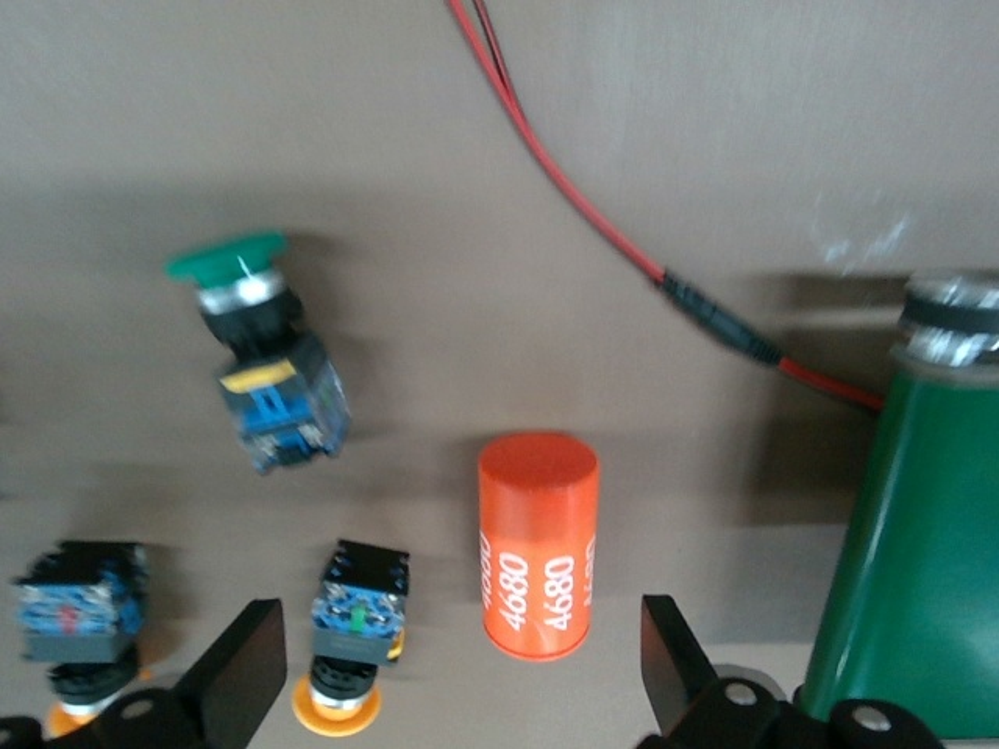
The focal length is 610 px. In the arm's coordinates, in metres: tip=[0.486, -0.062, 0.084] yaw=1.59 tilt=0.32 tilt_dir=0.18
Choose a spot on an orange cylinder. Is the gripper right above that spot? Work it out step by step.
Orange cylinder: at (539, 476)
Where the gripper would land: (466, 441)
Error right in the image ≈ 0.027 m
Error up in the image ≈ 0.002 m
Image right, in the arm's axes = (cos(yaw), sin(yaw)) = (cos(1.59), sin(1.59)) = (-0.019, 1.000)
Image up, in the arm's axes = (-sin(yaw), cos(yaw)) = (-1.000, -0.019)
Move = error right × image right + error up × image up = 0.027 × (-0.019, 1.000) + 0.002 × (-1.000, -0.019) = (-0.003, 0.027) m
Goal = tip + move = (0.486, -0.062) + (-0.003, 0.027) = (0.483, -0.035) m
Length of the move = √((-0.003)² + 0.027²) = 0.027 m
Lined up (within 0.02 m)? 0.027 ≥ 0.02, so no
